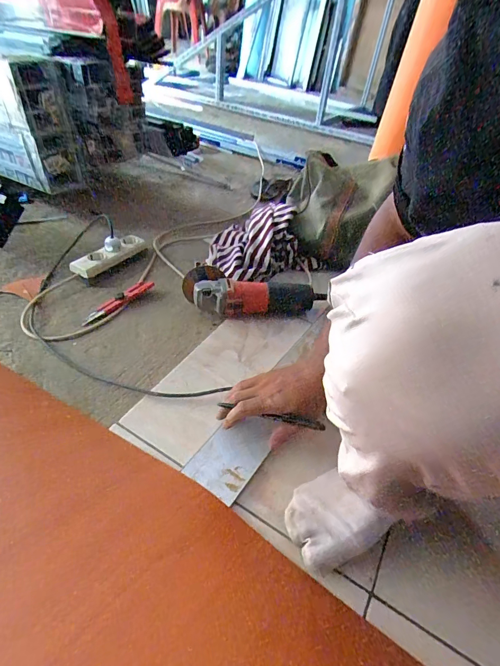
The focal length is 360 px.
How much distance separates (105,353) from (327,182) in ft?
2.288

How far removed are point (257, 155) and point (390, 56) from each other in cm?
135.1

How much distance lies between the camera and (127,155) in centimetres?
118.7

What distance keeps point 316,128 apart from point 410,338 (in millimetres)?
2631

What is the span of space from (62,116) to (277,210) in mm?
538

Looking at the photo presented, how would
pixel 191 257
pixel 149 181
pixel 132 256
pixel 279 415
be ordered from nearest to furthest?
1. pixel 279 415
2. pixel 132 256
3. pixel 191 257
4. pixel 149 181

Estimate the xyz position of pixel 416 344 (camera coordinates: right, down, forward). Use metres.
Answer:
(0.071, 0.005, 0.153)

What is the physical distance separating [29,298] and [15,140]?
1.291 feet

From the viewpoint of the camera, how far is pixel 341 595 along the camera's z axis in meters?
0.411

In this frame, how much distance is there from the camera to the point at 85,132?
2.982ft

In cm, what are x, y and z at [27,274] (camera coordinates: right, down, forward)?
(-50.3, -13.3, 81.5)

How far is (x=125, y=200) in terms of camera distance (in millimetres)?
1292

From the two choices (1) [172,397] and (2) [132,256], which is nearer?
(1) [172,397]

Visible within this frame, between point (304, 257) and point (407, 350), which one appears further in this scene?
point (304, 257)

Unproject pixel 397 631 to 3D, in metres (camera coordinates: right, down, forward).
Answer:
(0.166, 0.336, 0.405)

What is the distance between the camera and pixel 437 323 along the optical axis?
149 mm

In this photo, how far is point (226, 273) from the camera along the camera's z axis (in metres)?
0.785

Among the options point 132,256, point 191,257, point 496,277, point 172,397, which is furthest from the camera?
point 191,257

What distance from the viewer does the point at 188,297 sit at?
757mm

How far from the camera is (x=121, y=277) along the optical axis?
2.694 feet

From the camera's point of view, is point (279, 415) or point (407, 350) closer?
point (407, 350)

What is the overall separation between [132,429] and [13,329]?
1.126ft

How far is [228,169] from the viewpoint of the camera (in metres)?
1.532
